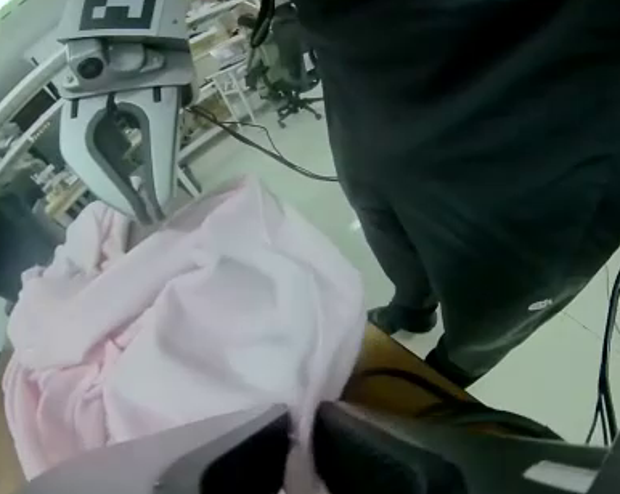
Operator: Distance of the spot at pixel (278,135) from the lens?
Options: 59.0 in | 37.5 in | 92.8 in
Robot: 92.8 in
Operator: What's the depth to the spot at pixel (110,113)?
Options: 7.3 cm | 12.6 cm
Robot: 12.6 cm
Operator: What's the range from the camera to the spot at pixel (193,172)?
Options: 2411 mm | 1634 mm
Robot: 2411 mm
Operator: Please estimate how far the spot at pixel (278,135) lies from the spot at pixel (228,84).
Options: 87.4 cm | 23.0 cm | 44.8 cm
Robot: 87.4 cm
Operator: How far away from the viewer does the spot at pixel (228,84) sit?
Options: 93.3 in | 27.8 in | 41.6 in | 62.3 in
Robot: 93.3 in
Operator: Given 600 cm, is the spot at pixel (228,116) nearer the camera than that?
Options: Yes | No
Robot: Yes
